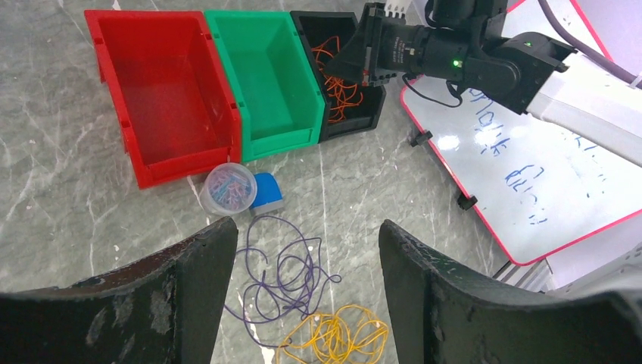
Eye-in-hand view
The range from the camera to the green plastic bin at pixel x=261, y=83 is 19.3 inches.
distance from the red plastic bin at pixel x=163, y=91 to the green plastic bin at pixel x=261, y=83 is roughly 5.5 inches
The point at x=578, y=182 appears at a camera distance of 22.4 inches.
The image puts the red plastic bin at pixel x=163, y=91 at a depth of 16.4 inches.
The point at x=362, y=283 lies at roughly 19.6 inches from the camera.
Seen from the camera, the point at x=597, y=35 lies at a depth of 21.9 inches.
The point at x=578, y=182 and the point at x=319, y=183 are 18.1 inches apart.
